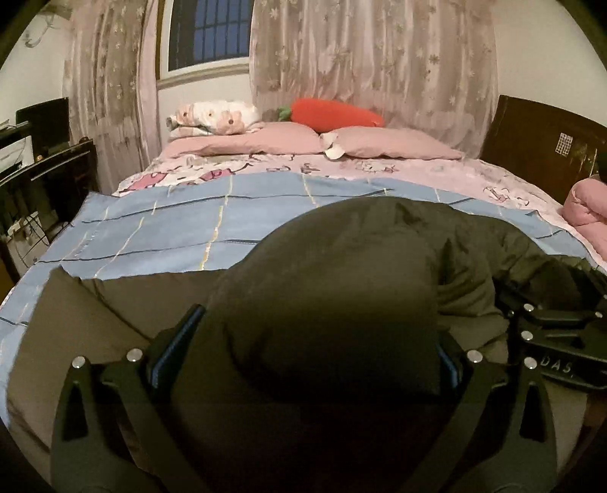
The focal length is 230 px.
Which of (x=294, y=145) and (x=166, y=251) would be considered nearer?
(x=166, y=251)

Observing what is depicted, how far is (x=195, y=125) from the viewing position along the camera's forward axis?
77.4cm

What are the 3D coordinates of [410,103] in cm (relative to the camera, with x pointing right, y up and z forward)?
(61.2, 79.5, 107.9)

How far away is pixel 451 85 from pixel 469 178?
0.869 metres

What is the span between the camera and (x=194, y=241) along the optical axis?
0.295 meters

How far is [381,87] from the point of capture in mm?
1034

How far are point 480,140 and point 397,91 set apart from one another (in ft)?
2.342

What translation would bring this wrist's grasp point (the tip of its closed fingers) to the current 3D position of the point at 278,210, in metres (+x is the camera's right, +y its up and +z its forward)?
(-0.041, 0.084, 0.242)

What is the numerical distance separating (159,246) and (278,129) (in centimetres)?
75.3

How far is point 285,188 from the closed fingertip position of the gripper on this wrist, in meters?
0.351

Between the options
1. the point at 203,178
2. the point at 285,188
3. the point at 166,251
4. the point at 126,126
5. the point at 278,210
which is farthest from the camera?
the point at 126,126

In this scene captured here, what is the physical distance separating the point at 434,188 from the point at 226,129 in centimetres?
73.6

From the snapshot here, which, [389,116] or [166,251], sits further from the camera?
[389,116]

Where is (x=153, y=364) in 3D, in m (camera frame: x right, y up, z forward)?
(-0.053, -0.044, 0.061)

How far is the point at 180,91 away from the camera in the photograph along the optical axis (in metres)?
0.971

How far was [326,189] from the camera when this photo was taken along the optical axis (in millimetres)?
456

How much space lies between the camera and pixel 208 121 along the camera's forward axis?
760 mm

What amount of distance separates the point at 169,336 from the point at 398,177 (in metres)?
0.655

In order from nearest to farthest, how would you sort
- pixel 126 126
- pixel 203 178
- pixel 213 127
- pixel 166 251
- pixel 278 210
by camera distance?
pixel 166 251 → pixel 278 210 → pixel 203 178 → pixel 213 127 → pixel 126 126

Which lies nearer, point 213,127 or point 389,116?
point 213,127

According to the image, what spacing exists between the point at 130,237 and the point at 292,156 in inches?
24.99

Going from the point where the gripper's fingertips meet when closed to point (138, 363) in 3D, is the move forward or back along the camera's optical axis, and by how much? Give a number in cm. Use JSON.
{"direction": "back", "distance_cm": 7.2}

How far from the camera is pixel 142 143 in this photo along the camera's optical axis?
100.2 centimetres

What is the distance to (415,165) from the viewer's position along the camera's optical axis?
76.2 centimetres

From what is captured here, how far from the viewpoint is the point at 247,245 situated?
0.286 meters

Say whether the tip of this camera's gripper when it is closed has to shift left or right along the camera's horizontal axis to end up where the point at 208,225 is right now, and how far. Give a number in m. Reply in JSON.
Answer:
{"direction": "left", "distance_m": 0.144}

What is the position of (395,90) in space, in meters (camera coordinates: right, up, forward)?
(0.508, 0.846, 1.039)
